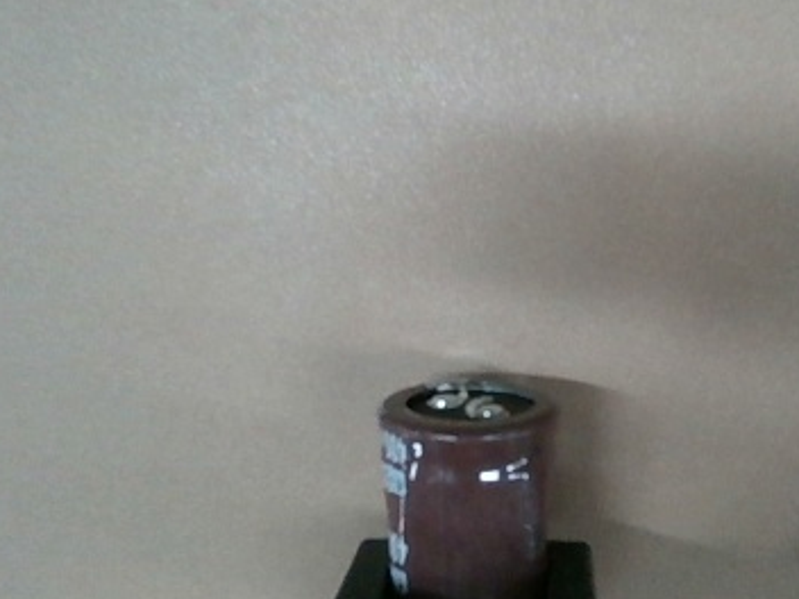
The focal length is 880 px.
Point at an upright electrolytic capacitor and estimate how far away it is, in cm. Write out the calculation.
Position in the image: (466, 575)
Edge pixels: (391, 580), (543, 580)
Span in pixels = 543 - 391 = 152 px
Actual span ≈ 2.5 cm
Depth = focal length * actual span / span in pixels = 880 * 2.5 / 152 = 14.5 cm
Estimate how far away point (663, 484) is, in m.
0.164
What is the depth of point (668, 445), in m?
0.163
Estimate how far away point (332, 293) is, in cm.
16.9
